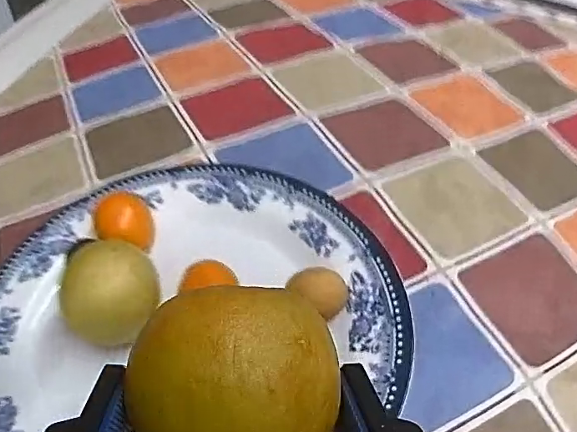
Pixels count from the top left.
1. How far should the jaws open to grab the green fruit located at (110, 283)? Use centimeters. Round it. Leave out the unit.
5
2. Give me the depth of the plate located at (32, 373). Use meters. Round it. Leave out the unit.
0.24
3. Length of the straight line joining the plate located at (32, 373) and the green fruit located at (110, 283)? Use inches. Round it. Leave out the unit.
3
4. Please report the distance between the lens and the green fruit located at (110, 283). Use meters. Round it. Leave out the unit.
0.22
